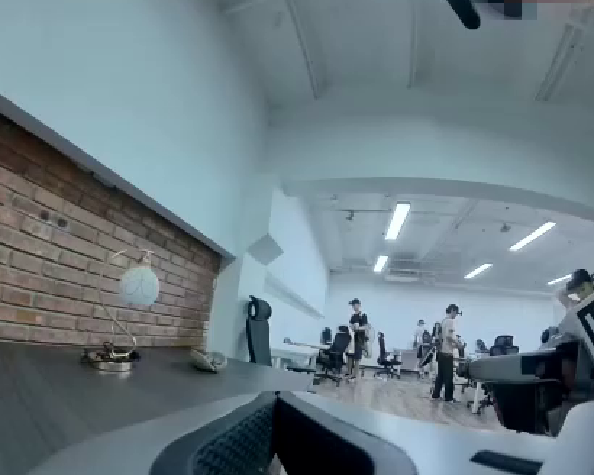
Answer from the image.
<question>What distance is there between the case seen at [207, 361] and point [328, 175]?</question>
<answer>About 1.58 m.</answer>
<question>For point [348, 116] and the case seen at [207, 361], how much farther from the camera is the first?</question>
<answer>About 1.36 m.</answer>
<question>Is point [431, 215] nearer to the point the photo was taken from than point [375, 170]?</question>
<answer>Nope.</answer>
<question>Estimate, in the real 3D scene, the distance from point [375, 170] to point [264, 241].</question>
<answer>About 1.05 m.</answer>
